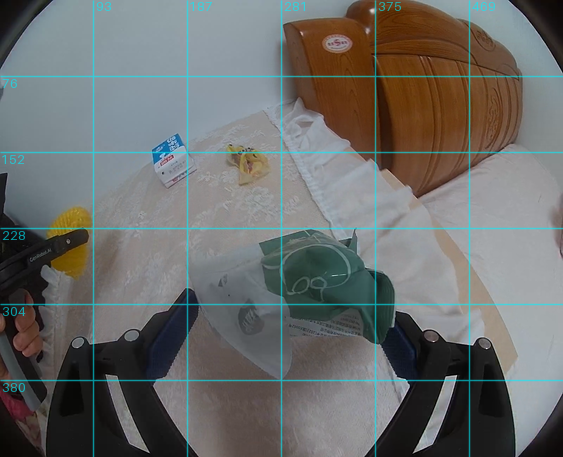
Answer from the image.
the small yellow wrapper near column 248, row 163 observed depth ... 0.284 metres
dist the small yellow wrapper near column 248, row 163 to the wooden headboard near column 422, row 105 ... 0.406 metres
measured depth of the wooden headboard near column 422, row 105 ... 0.342 metres
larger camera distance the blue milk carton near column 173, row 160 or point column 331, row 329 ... the blue milk carton near column 173, row 160
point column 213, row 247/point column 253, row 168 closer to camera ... point column 213, row 247
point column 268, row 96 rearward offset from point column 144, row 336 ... 0.331 metres
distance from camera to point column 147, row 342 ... 0.064 metres
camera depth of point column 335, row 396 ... 0.132 metres
